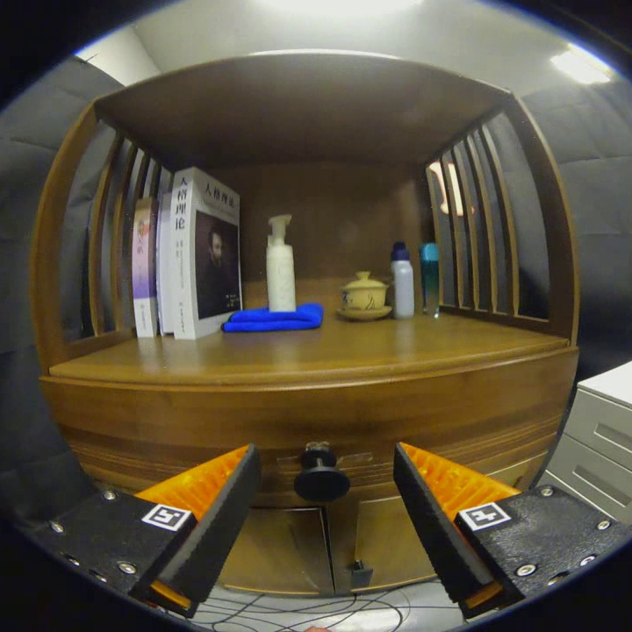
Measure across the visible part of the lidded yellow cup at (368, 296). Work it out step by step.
True size ≈ 6.8 cm
Endpoints: (341, 296), (385, 296)
Size in pixels = 385 - 341 = 44 px
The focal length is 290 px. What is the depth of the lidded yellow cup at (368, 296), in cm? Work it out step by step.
Depth = focal length · true size / size in pixels = 290 · 6.8 / 44 = 44.8 cm
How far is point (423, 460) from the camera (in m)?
0.126
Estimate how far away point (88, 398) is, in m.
0.175
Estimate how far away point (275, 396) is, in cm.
18.7
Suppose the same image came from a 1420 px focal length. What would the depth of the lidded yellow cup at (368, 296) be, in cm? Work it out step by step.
Depth = focal length · true size / size in pixels = 1420 · 6.8 / 44 = 219.5 cm
